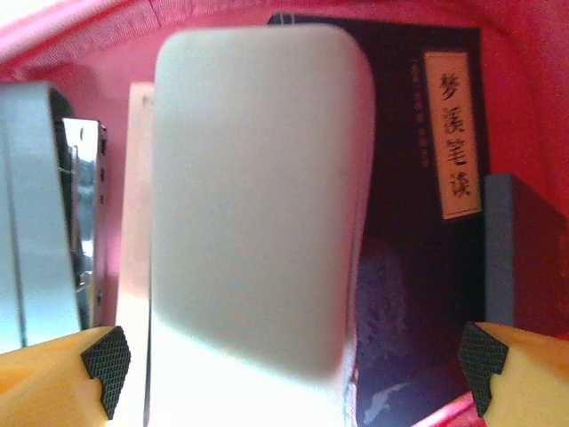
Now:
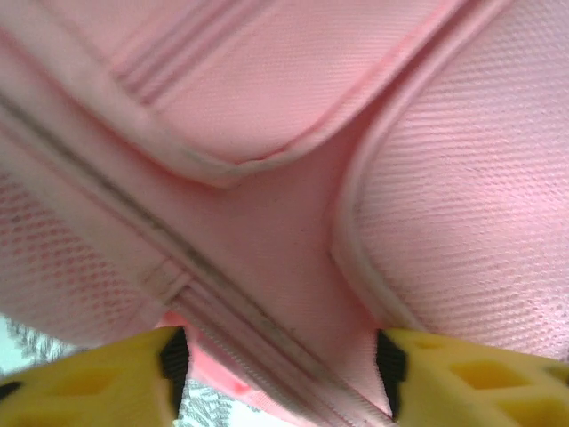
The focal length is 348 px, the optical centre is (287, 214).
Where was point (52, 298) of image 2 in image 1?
out of view
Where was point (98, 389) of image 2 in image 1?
on the gripper
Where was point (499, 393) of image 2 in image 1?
on the gripper
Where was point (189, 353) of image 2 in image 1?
on the gripper
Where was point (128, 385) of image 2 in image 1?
on the gripper
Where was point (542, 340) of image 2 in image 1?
out of view
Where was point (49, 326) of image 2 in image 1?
out of view
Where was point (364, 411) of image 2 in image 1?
out of view
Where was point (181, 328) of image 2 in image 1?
on the gripper
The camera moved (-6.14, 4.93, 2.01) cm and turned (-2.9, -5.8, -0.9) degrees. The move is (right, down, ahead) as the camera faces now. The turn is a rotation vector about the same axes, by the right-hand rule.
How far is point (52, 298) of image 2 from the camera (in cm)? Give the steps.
Match in image 1: out of view, so can't triangulate
Depth by eye ≈ 8.8 cm
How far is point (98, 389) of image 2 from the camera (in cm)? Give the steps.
Match in image 1: it moves with the camera, so can't triangulate
Depth by eye ≈ 6.9 cm
